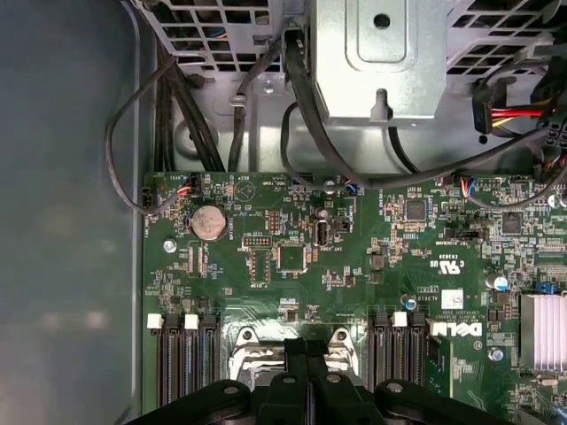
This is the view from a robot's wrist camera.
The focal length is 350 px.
Which one is deeper in the image, the surface at (19, 361) or the surface at (353, 347)?
A: the surface at (353, 347)
B: the surface at (19, 361)
A
How far does the surface at (249, 175) lie from the point of view of this shot?
A: 18.1 in
B: 12.2 in
C: 27.0 in
D: 8.2 in
D
Range to the surface at (34, 336)?
A: 10.2 in
B: 4.7 in
C: 21.8 in
B
For the surface at (362, 329) and the surface at (35, 314), which is farther from the camera?
A: the surface at (35, 314)
B: the surface at (362, 329)
B
I want to know how far the surface at (555, 125) is from the camera.
A: 9.5 in
B: 4.9 in
B
